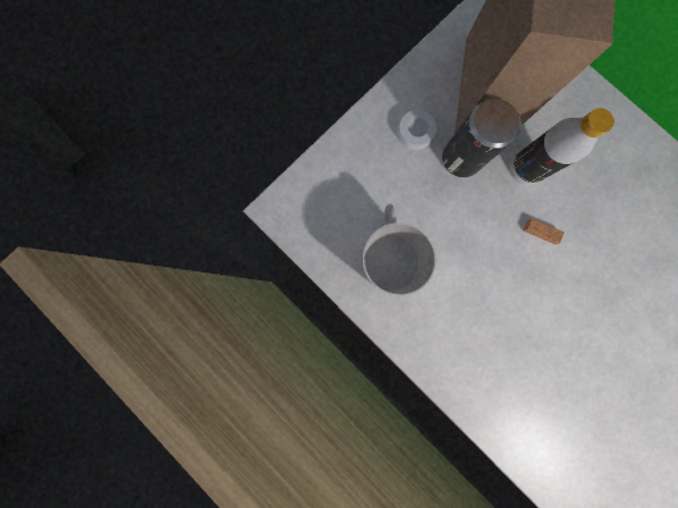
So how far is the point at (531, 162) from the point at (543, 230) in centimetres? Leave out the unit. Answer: 10.9
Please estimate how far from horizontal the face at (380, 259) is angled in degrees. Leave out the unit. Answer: 0
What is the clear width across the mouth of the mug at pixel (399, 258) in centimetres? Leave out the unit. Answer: 9.3
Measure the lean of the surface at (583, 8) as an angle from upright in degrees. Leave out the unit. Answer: 90
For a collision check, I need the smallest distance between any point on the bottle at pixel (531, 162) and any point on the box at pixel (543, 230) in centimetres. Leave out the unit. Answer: 5.6
